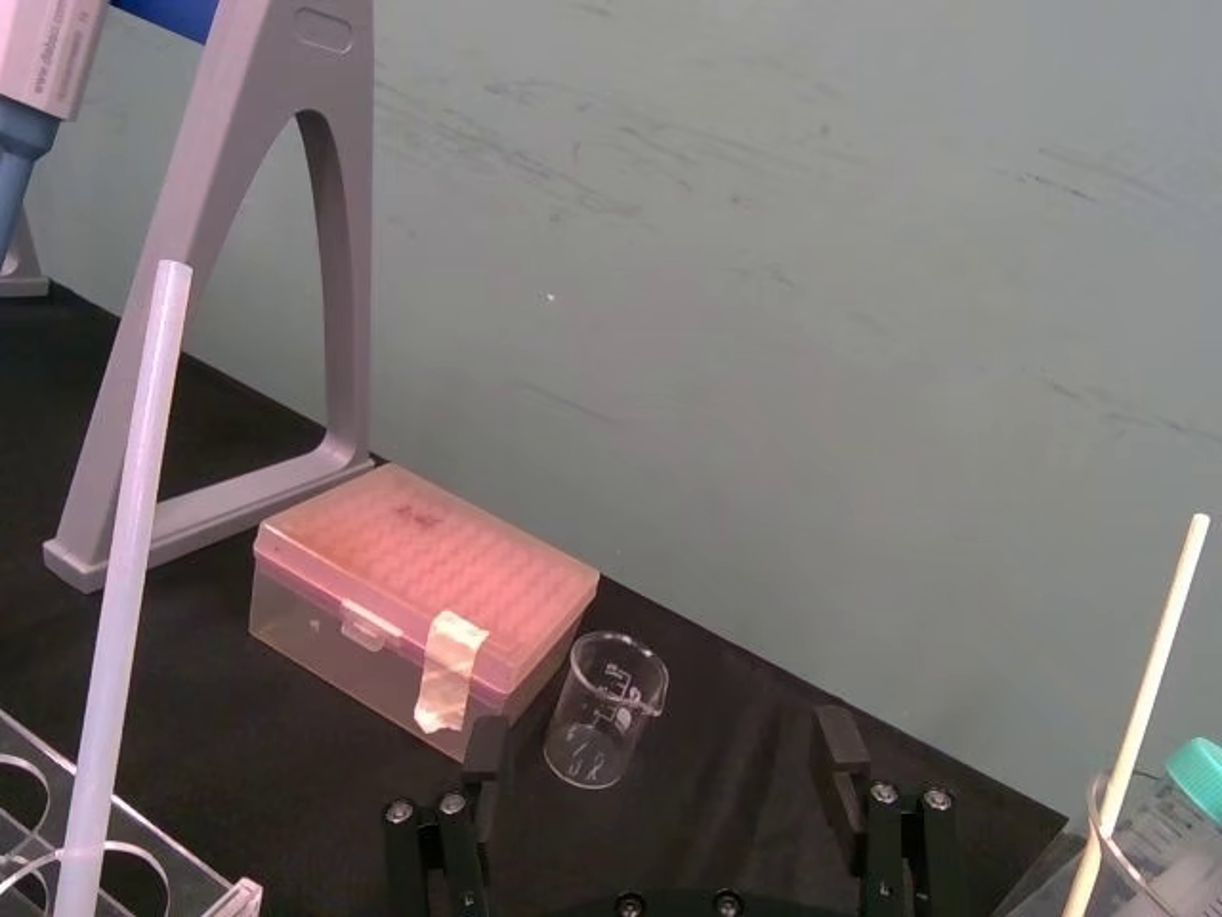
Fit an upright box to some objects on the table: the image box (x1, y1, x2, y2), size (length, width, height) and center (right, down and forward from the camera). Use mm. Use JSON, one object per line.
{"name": "small glass beaker", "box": [544, 632, 668, 789], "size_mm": [39, 34, 45], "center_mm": [-3, 101, 298]}

